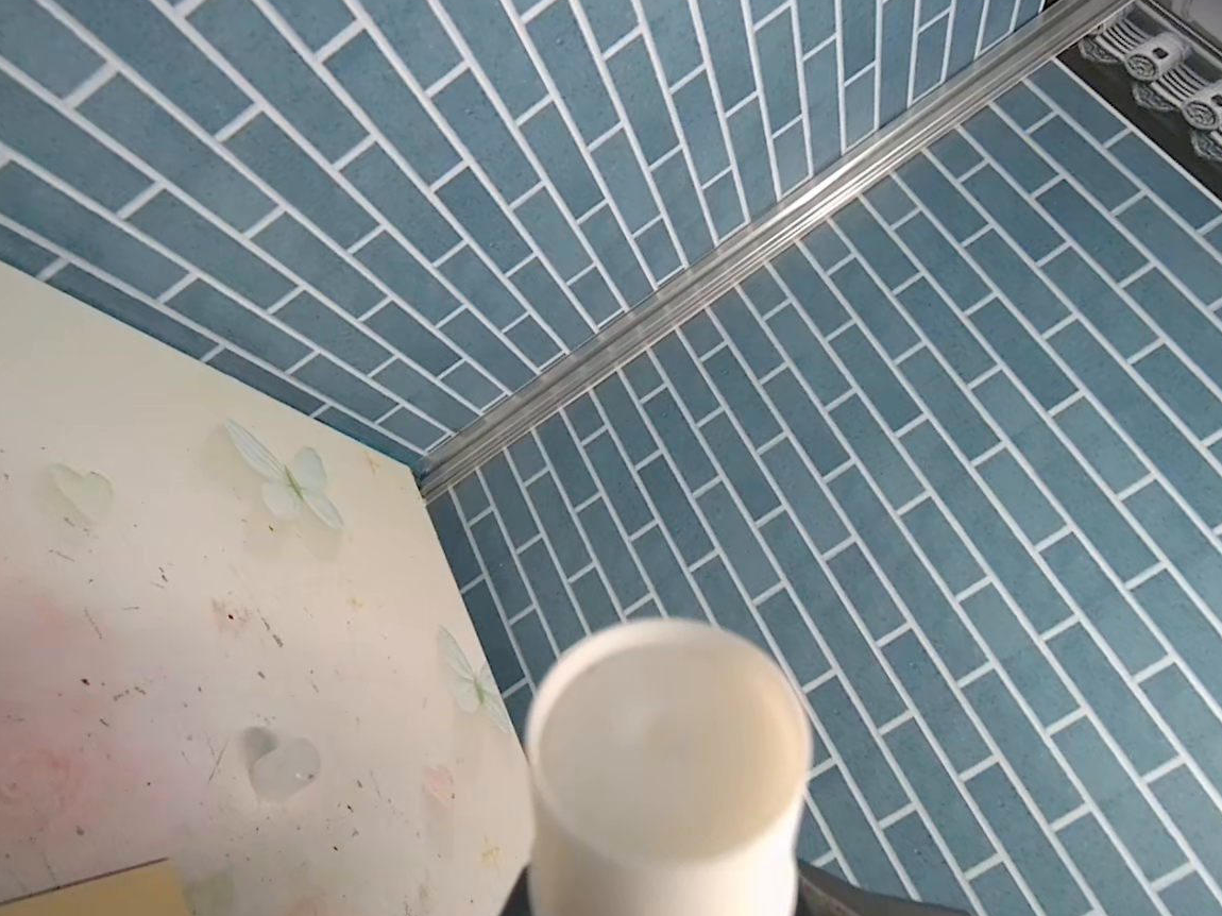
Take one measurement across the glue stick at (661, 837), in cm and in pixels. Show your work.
Actual size ~ 2.2 cm
Edge pixels: (533, 837), (797, 837)
Apparent size = 797 - 533 = 264 px
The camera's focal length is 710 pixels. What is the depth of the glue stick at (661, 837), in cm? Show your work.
Depth = focal length * actual size / apparent size = 710 * 2.2 / 264 = 5.9 cm
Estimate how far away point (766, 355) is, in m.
0.780
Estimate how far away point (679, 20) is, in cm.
55.4
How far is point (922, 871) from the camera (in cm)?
61.5
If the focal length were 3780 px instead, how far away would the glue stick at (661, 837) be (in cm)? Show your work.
Depth = focal length * actual size / apparent size = 3780 * 2.2 / 264 = 31.5 cm
